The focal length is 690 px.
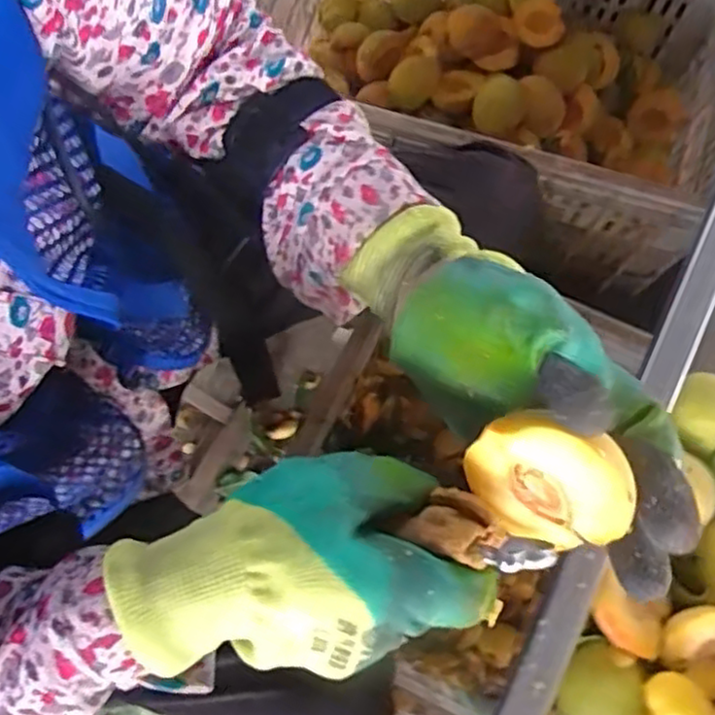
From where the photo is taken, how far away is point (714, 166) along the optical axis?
74.3cm

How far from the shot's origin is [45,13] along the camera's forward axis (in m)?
0.261

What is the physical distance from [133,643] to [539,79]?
730mm

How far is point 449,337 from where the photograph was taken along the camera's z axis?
0.957ft

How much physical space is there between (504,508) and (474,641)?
0.403 m

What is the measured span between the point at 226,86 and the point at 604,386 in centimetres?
23.1

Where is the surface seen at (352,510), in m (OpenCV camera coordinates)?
(-0.002, 0.061, 0.273)

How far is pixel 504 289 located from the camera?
0.871ft

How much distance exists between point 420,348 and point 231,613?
0.135m

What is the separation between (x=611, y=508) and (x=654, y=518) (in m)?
0.018

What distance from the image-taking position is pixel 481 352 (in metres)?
0.285

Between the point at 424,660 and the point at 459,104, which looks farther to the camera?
the point at 459,104

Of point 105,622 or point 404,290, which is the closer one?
point 105,622

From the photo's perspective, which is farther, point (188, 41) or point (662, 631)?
point (662, 631)

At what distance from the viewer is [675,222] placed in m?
0.674

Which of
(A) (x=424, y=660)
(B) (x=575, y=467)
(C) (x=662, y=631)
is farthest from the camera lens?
(A) (x=424, y=660)

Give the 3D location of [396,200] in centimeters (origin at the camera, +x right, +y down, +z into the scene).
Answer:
(1.8, -7.3, 32.0)

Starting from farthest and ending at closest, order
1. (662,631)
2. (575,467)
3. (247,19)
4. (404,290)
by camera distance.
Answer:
(662,631)
(247,19)
(404,290)
(575,467)

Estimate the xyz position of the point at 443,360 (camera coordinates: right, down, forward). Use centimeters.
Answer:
(3.8, 0.1, 30.4)

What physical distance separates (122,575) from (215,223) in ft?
0.660

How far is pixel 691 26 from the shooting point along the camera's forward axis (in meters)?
0.871

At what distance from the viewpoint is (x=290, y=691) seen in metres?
0.383

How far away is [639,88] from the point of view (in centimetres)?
88.0
